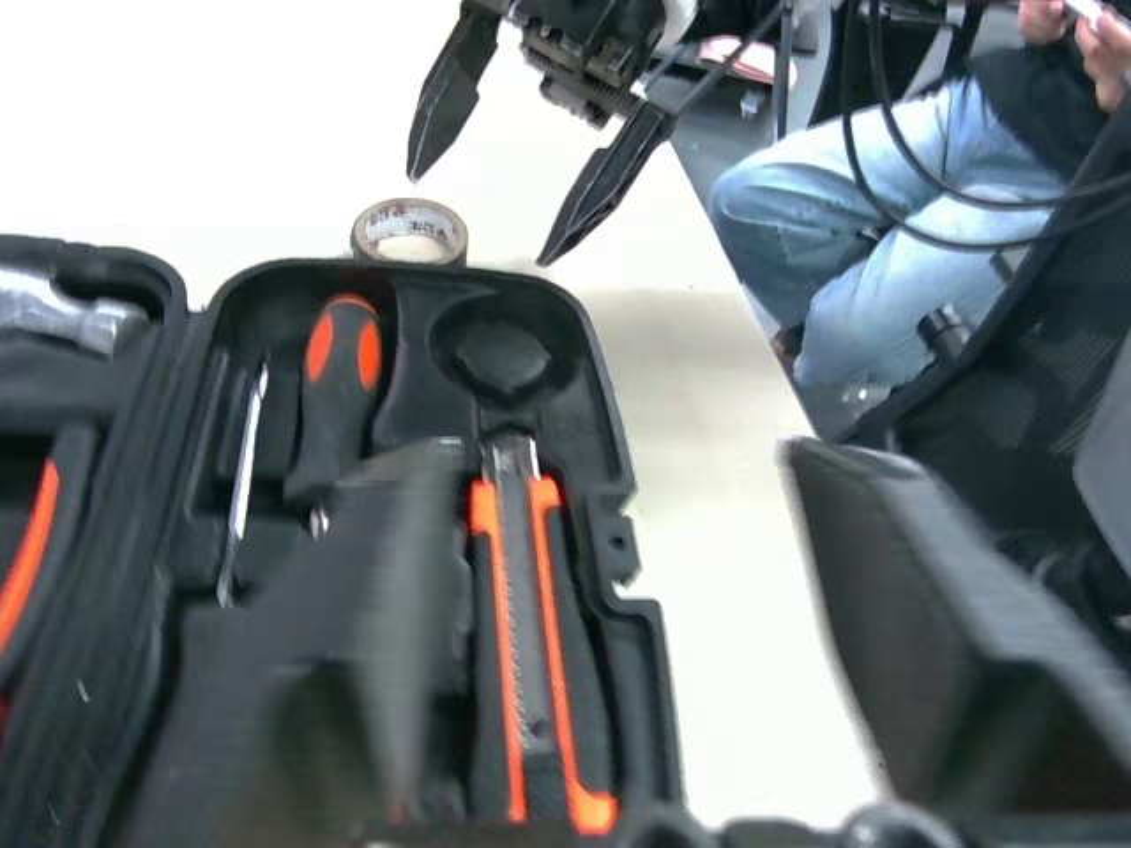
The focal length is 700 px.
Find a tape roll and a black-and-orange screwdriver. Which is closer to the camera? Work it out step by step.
Tape roll: at (407, 228), depth ≈ 31.2 cm
Black-and-orange screwdriver: at (343, 348), depth ≈ 24.2 cm
Depths: 24.2 < 31.2
Closer: black-and-orange screwdriver
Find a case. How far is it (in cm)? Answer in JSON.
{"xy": [124, 636], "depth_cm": 17.4}
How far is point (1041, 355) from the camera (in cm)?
53.0
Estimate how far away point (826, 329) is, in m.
0.978
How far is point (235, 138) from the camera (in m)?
0.331
